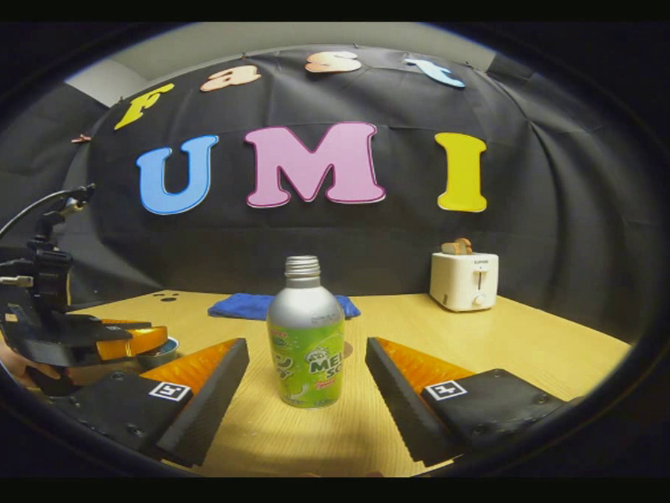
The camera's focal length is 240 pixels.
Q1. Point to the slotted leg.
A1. I can't find the slotted leg in this picture.

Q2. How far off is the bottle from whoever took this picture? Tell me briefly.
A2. It's about 165 mm away.

